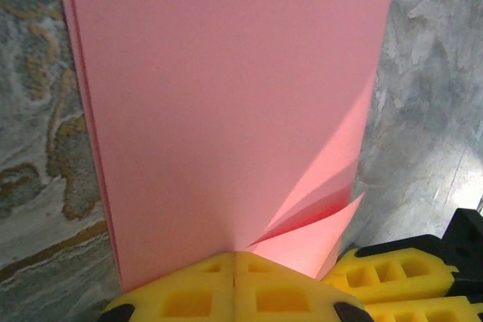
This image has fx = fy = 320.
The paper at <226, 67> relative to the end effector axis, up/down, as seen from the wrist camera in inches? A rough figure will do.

The paper at <226, 67> is 2 inches up.

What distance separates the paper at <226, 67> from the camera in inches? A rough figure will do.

Maybe 3 inches.

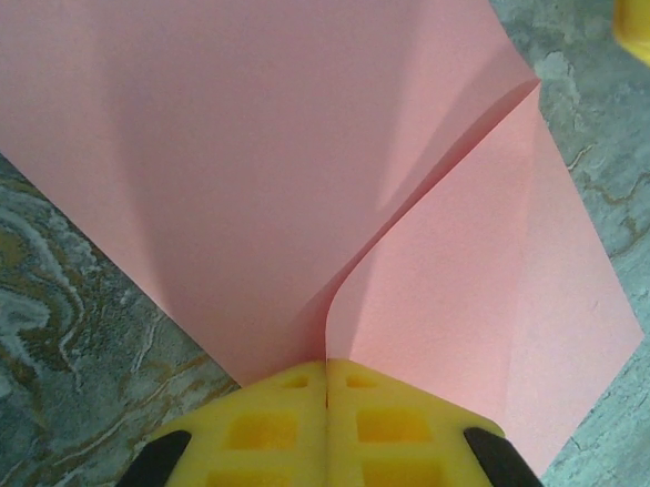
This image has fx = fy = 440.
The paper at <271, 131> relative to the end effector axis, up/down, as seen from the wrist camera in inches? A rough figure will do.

The paper at <271, 131> is 2 inches up.

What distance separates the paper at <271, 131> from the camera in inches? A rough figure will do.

Maybe 3 inches.

